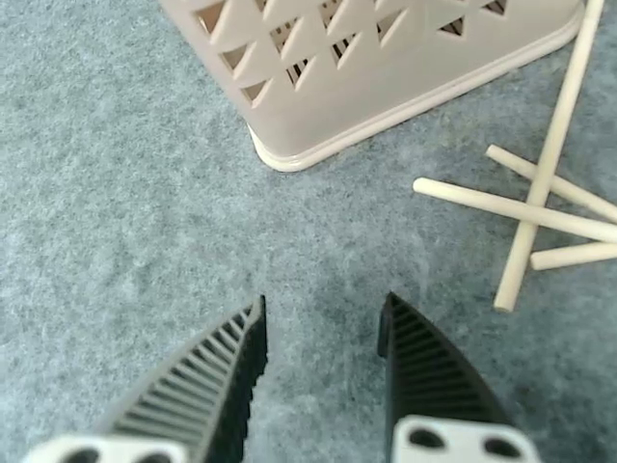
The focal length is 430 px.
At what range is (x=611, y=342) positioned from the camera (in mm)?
129

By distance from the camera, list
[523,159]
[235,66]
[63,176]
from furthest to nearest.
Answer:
[63,176]
[523,159]
[235,66]

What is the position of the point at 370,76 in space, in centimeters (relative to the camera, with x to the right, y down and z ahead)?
(2.1, -5.2, 14.5)

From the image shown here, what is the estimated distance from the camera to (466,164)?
159 mm

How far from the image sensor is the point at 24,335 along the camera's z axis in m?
0.19

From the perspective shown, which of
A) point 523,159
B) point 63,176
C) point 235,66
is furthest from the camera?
point 63,176

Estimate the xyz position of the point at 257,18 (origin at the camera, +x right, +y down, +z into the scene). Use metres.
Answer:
(-0.013, -0.054, 0.110)

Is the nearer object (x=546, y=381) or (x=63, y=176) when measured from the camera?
(x=546, y=381)

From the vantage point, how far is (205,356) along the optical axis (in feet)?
0.33

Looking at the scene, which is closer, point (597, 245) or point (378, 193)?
point (597, 245)

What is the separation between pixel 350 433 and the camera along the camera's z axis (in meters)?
0.14

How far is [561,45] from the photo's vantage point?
6.42 inches

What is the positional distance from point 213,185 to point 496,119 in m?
0.12

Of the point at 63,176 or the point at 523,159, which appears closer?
the point at 523,159

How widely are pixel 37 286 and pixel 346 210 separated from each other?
0.471ft

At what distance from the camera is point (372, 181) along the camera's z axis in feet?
0.55

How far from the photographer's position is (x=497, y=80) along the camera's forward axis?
0.548ft

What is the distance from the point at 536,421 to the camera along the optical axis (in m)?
0.13

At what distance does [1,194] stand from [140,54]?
0.330ft

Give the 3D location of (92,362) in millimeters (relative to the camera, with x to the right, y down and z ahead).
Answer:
(-87, 52, 176)

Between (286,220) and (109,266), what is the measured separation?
81 millimetres

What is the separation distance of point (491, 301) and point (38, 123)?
0.775 ft

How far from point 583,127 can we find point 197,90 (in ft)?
0.53
